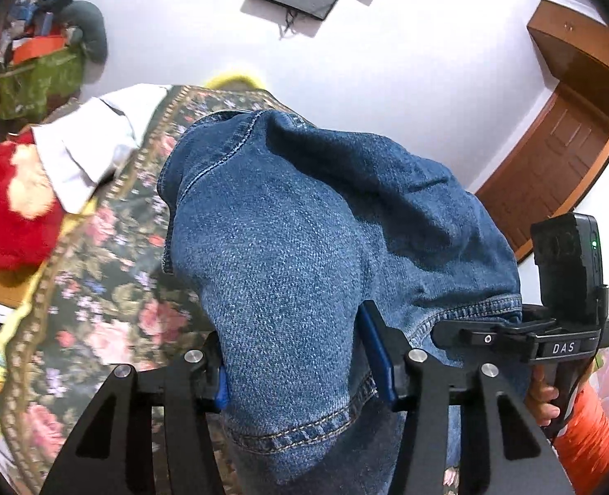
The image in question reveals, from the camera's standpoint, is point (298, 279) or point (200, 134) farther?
point (200, 134)

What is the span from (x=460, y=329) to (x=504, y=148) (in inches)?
98.54

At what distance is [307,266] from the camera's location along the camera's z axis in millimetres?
108

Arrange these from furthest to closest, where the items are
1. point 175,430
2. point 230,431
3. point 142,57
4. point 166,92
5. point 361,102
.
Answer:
point 361,102 > point 142,57 > point 166,92 > point 230,431 > point 175,430

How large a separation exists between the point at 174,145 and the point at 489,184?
2.415 metres

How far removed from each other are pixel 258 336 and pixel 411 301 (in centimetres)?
9.8

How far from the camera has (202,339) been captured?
0.305 m

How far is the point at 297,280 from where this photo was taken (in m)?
0.103

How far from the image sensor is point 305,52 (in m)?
1.065

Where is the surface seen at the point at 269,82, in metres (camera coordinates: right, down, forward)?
(-0.194, -0.910, 1.176)

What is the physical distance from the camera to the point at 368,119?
1.439 meters

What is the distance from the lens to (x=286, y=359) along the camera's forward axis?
89mm

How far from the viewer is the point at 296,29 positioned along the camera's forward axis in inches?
37.30

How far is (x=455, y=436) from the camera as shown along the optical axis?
8.9 centimetres

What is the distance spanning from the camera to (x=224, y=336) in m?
0.090

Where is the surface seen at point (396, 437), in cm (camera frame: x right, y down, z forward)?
(4.5, 9.4, 9.3)

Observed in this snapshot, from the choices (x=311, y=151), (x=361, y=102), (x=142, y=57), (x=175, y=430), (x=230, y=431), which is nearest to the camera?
(x=175, y=430)

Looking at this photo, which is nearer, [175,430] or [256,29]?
[175,430]

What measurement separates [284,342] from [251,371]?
0.017m

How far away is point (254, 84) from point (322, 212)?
1358 mm

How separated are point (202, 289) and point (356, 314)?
70mm

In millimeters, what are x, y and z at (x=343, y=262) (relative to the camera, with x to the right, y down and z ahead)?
(18, 7, 116)

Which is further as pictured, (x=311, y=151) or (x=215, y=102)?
(x=215, y=102)
